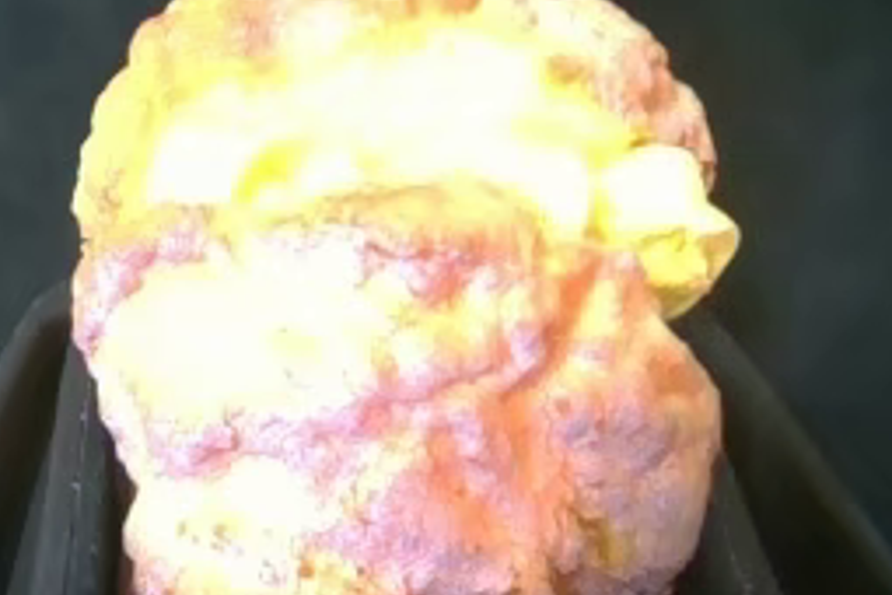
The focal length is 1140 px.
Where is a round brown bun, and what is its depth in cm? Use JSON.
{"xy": [407, 232], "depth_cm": 9.4}
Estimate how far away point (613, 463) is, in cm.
10.0
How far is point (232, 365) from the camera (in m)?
0.10
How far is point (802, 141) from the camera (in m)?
0.13
